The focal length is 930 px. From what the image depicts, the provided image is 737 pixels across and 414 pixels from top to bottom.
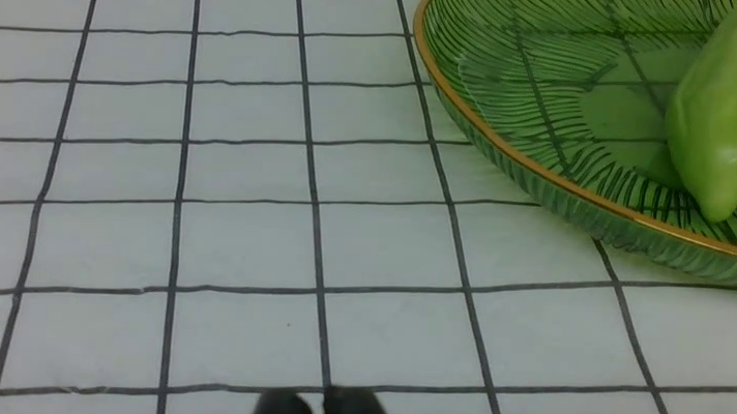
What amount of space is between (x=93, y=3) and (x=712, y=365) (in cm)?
30.1

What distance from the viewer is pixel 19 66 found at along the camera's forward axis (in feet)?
1.254

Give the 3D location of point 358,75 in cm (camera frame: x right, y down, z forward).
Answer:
(-0.4, -5.6, 40.0)

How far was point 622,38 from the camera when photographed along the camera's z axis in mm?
431

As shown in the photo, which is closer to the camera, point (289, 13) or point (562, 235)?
point (562, 235)

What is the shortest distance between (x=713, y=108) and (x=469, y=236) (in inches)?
3.67

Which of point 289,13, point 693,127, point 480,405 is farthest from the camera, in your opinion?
point 289,13

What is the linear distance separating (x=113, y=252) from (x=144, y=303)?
0.086 feet

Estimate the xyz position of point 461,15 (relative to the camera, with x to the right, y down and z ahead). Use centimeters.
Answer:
(3.9, -8.2, 40.6)

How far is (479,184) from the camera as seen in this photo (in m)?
0.350

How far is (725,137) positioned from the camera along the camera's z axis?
32.6cm

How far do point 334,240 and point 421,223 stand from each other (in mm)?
33

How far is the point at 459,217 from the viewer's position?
0.337 metres

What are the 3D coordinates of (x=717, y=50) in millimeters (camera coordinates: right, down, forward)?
(127, -57, 355)

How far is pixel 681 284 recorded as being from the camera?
0.324 m

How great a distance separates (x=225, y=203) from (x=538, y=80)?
0.151 metres

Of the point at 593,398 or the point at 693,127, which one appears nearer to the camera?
the point at 593,398

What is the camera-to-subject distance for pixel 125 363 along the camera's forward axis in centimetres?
27.6

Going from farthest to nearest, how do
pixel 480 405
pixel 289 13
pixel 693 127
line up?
pixel 289 13 → pixel 693 127 → pixel 480 405

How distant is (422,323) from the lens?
11.83 inches

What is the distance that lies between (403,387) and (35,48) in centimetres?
22.6

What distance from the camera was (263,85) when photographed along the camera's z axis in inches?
15.28

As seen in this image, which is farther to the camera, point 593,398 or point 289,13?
point 289,13
